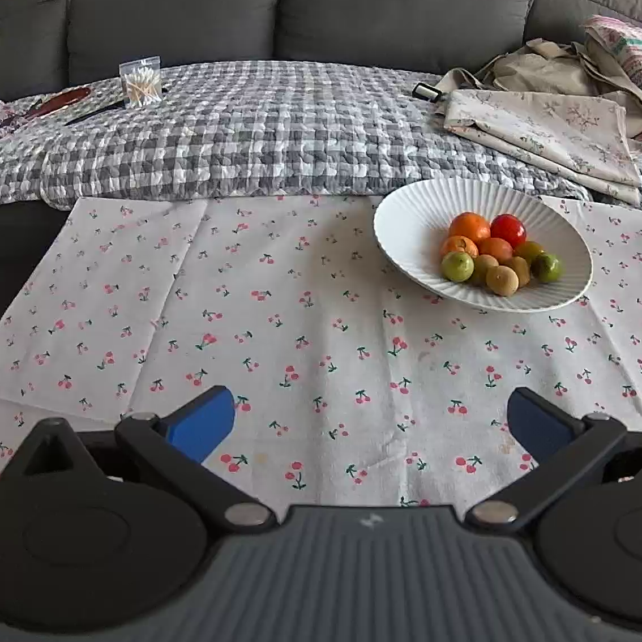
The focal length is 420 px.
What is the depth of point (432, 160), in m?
0.51
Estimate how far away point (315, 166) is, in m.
0.48
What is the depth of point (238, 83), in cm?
68.7
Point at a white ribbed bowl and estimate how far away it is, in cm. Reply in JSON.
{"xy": [409, 217], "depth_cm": 43.0}
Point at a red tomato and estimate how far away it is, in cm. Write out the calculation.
Pixel: (509, 231)
Edges: (492, 221), (527, 238)
Size in the image = √((527 − 492)² + (238 − 221)²) = 39 px
Actual size ≈ 3.9 cm
Depth = focal length × actual size ÷ size in the image = 420 × 3.9 ÷ 39 = 42.0 cm
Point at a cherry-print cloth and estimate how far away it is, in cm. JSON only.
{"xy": [263, 317], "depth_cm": 34.9}
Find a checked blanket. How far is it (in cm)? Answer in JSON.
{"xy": [263, 138], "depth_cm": 48.7}
